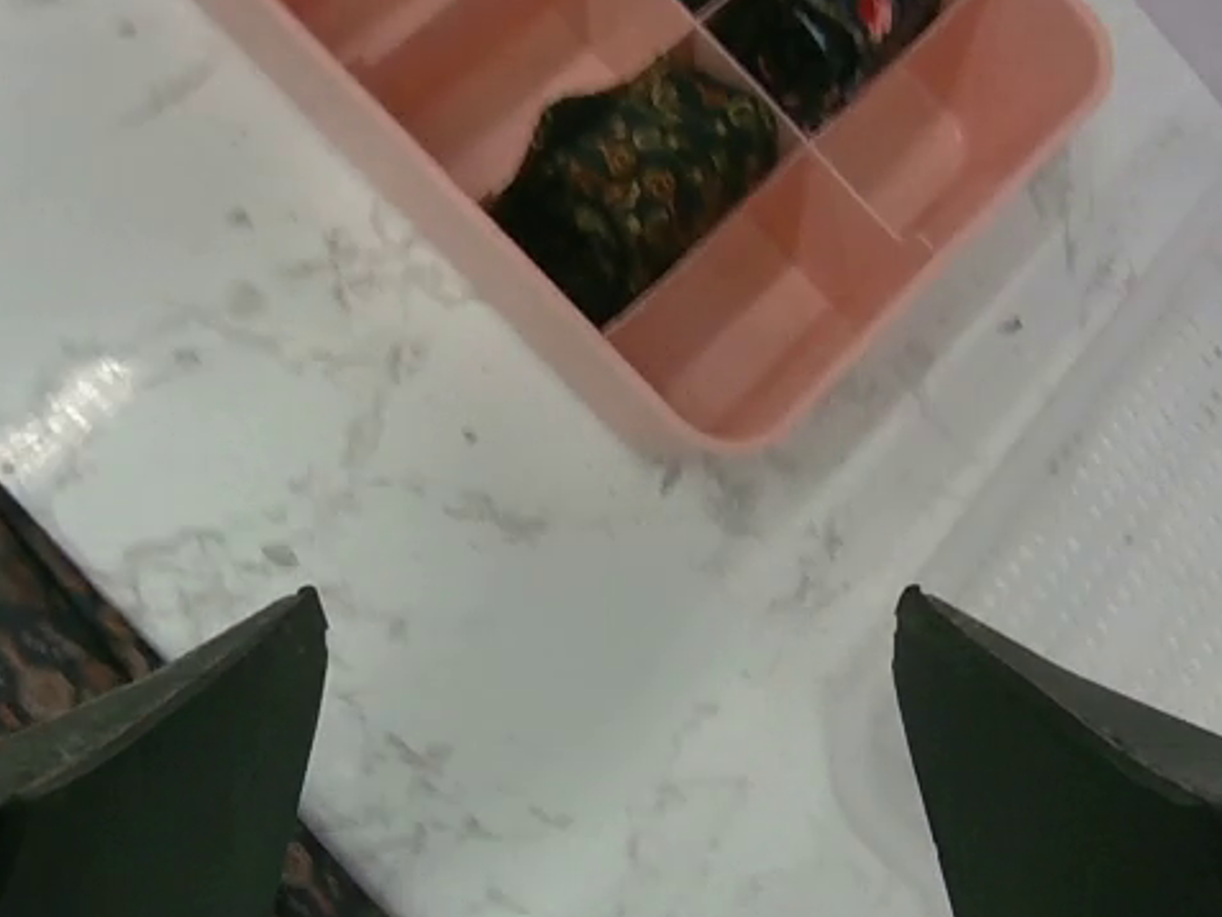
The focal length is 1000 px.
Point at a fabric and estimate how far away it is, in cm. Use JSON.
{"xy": [634, 170], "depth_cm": 34.1}
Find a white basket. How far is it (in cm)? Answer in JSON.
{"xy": [1207, 534], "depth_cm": 45.7}
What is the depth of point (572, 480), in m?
0.389
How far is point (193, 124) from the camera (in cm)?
37.0
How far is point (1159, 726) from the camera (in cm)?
9.4
